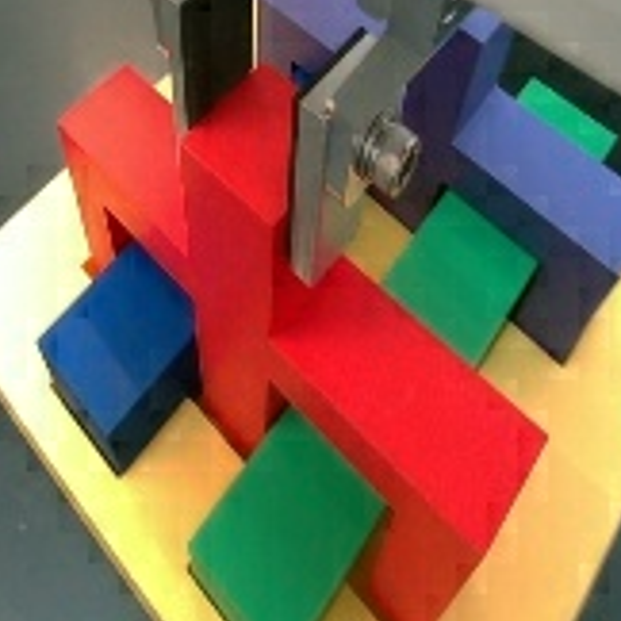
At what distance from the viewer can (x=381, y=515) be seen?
0.588 ft

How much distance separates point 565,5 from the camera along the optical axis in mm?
69

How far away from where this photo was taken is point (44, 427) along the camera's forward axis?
20.2cm

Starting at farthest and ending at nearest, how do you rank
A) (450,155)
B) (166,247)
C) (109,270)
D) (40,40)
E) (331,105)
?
(40,40)
(450,155)
(109,270)
(166,247)
(331,105)

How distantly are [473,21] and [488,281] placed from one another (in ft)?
0.21

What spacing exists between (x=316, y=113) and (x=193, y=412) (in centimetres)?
12.2

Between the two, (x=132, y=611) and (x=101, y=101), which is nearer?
(x=101, y=101)

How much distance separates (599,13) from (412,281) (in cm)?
14.6

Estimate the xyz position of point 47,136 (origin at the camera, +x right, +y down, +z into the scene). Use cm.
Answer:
(-14.9, -7.5, 32.3)

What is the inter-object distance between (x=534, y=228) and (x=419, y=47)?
0.369ft

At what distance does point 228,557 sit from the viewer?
16.7 cm

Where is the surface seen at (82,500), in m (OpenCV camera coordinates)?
(-0.077, 0.048, 0.194)

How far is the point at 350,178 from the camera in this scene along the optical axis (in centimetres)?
11.9

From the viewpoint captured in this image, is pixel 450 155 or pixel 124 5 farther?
pixel 124 5

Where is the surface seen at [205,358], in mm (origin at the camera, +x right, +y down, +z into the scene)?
(-35, 12, 198)

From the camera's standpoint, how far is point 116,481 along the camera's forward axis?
0.20m

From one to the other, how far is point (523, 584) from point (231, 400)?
105 mm

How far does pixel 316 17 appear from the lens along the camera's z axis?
24.2 centimetres

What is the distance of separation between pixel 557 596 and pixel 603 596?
0.236ft

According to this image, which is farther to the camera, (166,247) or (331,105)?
(166,247)

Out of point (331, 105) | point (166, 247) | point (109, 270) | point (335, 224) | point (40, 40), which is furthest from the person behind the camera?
point (40, 40)

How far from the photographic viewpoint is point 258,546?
0.555ft

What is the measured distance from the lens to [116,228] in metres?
0.21
